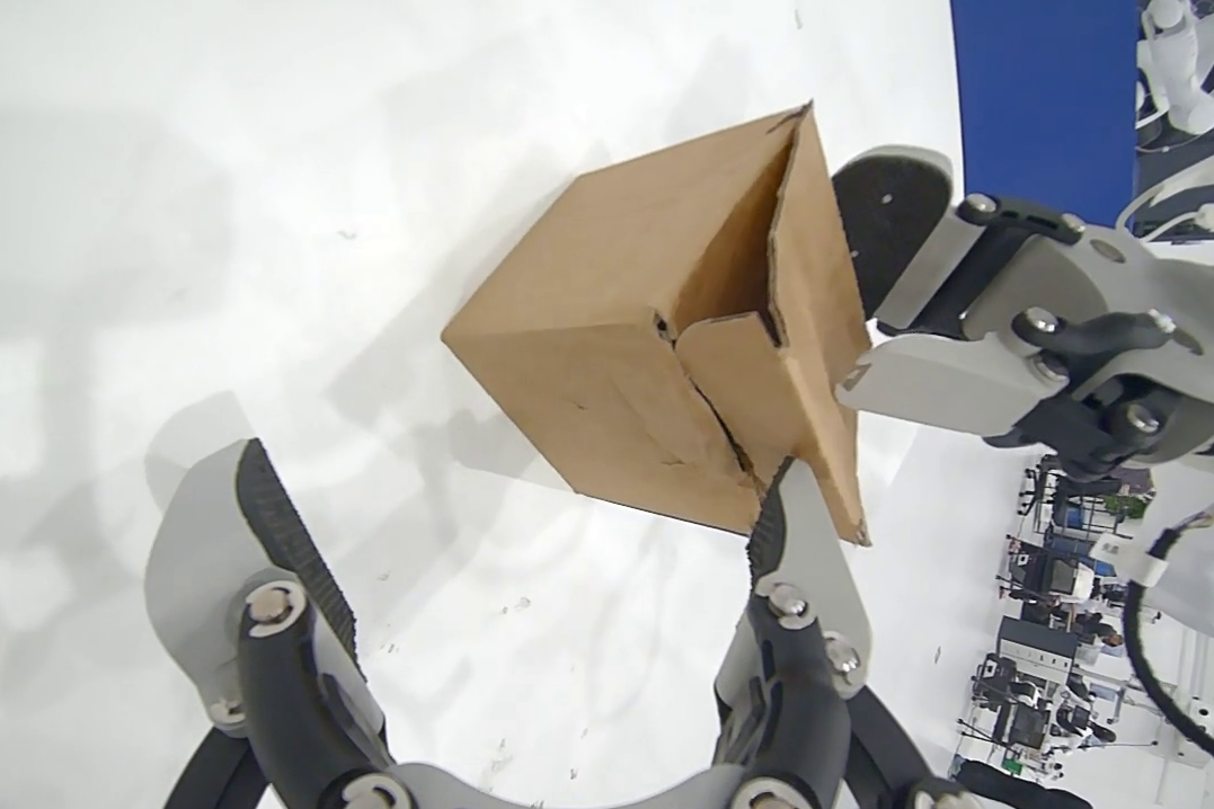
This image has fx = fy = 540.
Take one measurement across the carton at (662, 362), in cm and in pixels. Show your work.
True size ~ 11.4 cm
Opposite edges: (612, 165), (704, 525)
Size in pixels = sqrt((704 - 612)**2 + (525 - 165)**2) = 372 px
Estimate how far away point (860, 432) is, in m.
0.414
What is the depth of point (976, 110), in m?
0.462
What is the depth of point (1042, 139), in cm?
44.2
